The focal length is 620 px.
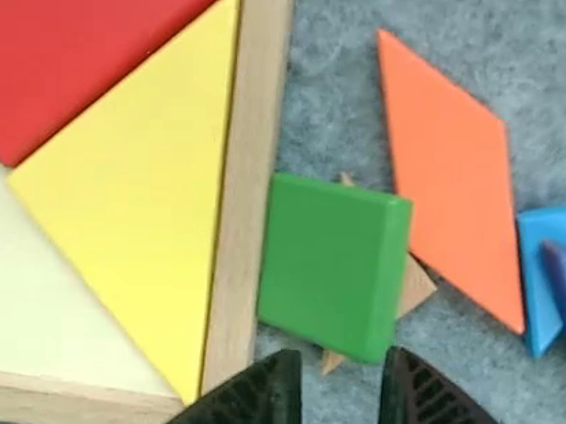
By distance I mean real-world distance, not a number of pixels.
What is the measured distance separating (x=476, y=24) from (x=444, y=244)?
0.051 m

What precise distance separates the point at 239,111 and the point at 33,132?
0.154 feet

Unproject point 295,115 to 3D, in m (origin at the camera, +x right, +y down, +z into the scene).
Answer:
(0.003, -0.023, 0.150)

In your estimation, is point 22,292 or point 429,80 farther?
point 22,292

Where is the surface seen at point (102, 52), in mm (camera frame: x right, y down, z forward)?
(-40, -35, 144)

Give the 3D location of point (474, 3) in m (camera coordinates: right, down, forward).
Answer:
(0.044, -0.048, 0.142)

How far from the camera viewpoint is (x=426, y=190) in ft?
0.454

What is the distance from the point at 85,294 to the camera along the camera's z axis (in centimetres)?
15.7

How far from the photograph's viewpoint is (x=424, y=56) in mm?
144

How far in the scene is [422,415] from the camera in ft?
0.334

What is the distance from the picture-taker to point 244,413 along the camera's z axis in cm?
10.4

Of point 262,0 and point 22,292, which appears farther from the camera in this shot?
point 22,292

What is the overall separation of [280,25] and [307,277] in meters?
0.056

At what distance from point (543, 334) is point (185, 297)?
8.5 centimetres

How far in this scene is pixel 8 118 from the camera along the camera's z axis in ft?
0.486

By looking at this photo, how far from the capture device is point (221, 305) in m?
0.147

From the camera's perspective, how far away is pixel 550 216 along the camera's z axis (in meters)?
0.135

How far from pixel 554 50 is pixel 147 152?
0.315 feet

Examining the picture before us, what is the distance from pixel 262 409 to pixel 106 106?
0.257 ft

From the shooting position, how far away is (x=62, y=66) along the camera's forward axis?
14.6 cm
